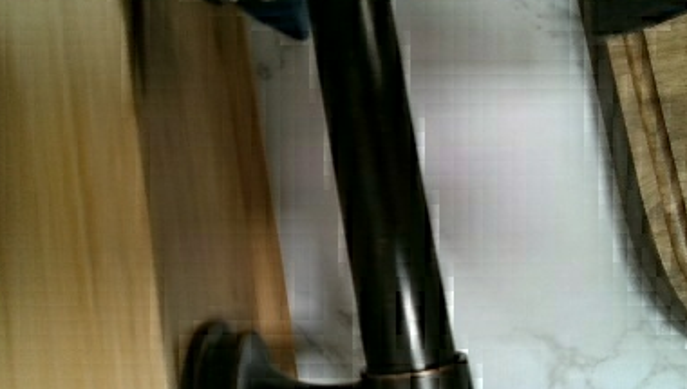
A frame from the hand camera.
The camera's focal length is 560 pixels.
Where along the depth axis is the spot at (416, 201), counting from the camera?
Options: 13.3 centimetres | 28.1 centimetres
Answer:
13.3 centimetres
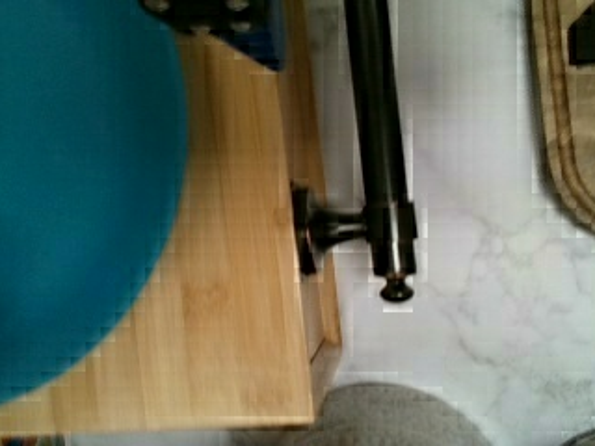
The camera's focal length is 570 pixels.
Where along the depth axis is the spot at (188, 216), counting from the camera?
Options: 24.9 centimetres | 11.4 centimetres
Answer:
24.9 centimetres
